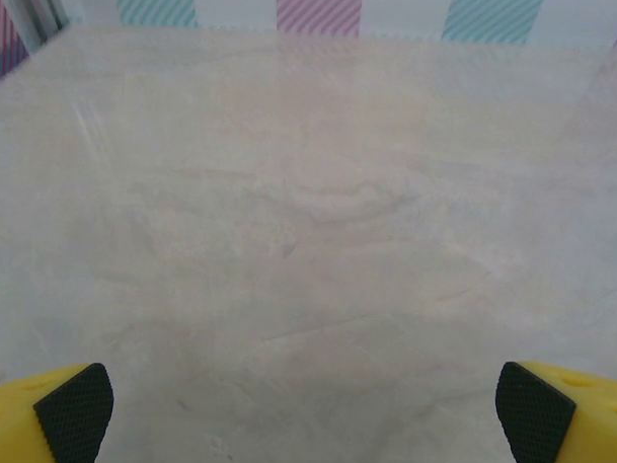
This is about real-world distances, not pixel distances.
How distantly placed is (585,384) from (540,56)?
15.81 inches

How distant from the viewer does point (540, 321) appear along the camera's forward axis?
0.184m

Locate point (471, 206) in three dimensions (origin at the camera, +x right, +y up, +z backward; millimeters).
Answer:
(96, 15, -236)

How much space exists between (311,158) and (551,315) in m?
0.161

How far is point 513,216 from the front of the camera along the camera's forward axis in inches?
9.11

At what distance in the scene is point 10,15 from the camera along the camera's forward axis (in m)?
0.389

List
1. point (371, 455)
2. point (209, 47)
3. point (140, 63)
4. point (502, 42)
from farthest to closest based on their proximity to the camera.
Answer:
point (502, 42)
point (209, 47)
point (140, 63)
point (371, 455)

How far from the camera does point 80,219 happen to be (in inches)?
8.65

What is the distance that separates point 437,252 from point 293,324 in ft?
0.284

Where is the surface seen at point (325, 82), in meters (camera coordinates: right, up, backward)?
(0.014, 0.125, -0.335)

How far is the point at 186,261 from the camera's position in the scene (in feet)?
0.662

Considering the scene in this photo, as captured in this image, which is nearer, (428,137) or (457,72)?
(428,137)

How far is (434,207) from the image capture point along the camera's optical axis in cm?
23.4

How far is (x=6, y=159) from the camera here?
0.835 feet

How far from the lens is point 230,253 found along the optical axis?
0.206 m

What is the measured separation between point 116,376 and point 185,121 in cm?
19.2

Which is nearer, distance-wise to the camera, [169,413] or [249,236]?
[169,413]

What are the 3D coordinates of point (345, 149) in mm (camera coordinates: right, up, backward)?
(25, 56, -271)

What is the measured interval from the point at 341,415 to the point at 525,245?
0.137 metres

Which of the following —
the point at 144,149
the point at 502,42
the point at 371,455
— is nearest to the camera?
the point at 371,455

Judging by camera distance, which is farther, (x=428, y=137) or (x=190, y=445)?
(x=428, y=137)

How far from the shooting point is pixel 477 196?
242 millimetres

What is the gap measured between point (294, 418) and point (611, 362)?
0.453 ft
